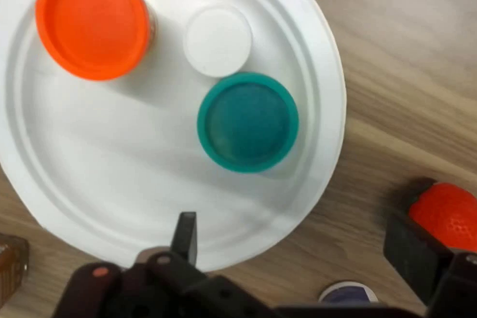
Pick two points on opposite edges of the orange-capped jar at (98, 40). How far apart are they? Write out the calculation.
Physical size ≈ 5.0 cm
Opposite edges: (40, 40), (149, 40)
Size in pixels = 149 − 40 = 109 px
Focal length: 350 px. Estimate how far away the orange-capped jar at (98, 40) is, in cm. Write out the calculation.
Depth = focal length × physical size / size in pixels = 350 × 5.0 / 109 = 16.1 cm
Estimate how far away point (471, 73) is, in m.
0.213
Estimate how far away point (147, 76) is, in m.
0.222
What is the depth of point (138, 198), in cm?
25.2
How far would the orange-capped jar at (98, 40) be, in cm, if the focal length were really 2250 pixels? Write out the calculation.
Depth = focal length × physical size / size in pixels = 2250 × 5.0 / 109 = 103.2 cm
